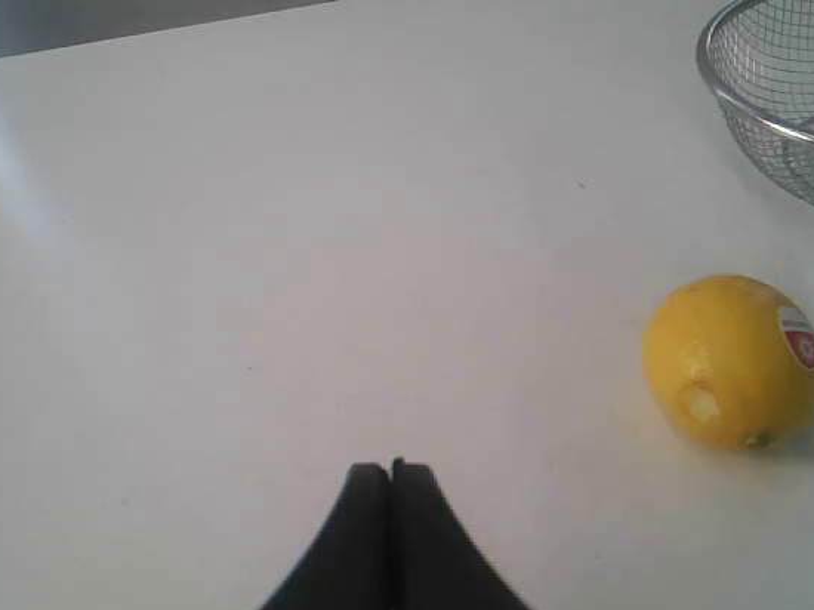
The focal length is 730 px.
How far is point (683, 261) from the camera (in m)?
0.344
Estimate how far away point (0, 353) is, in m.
0.365
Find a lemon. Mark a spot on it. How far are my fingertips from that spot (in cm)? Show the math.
Where the fingertips would meet: at (390, 517), depth ≈ 12.0 cm
Lemon: at (731, 354), depth ≈ 23.7 cm
Forward = object depth − fingertip depth = 23.7 − 12.0 = 11.7 cm
Right of the fingertips ≈ 11.2 cm
Down from the fingertips ≈ -2.2 cm
Straight-line distance = √(forward² + right² + down²) = √(11.7² + 11.2² + (-2.2)²) = 16.3 cm
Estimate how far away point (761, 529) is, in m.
0.245
